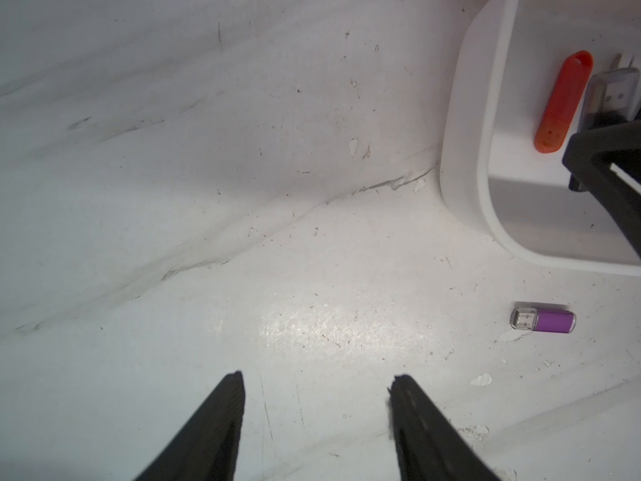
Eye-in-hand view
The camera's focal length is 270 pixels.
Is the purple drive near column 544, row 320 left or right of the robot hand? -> right
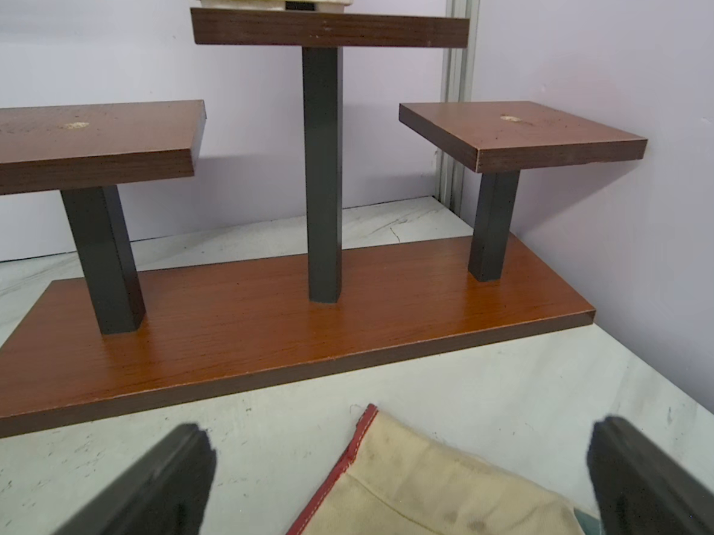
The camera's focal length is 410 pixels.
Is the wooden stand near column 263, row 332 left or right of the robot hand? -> left
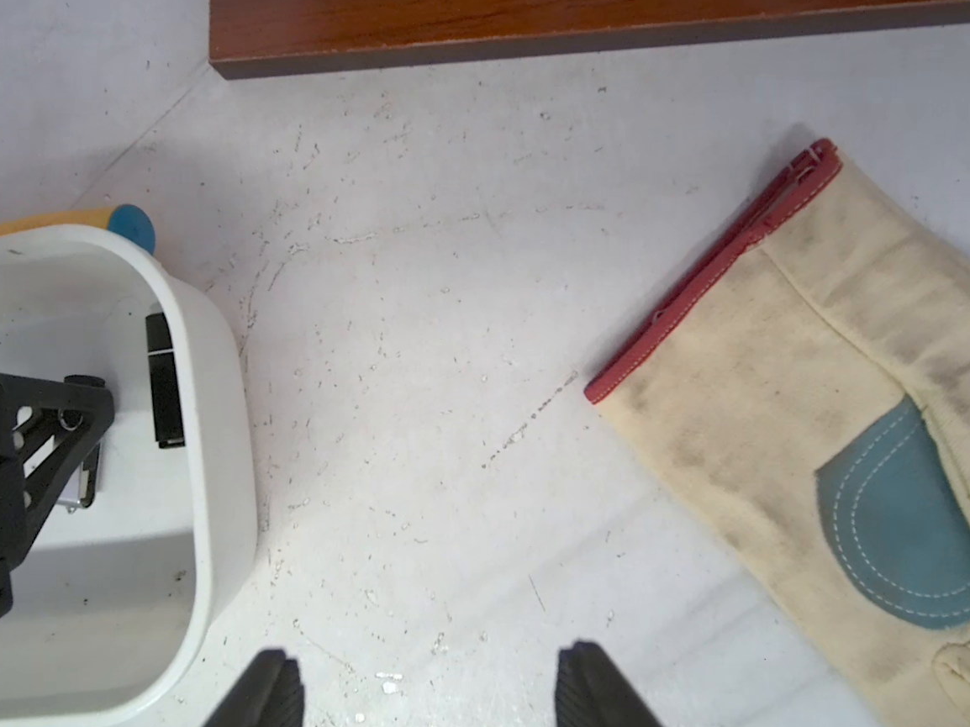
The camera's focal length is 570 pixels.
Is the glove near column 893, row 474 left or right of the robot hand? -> right
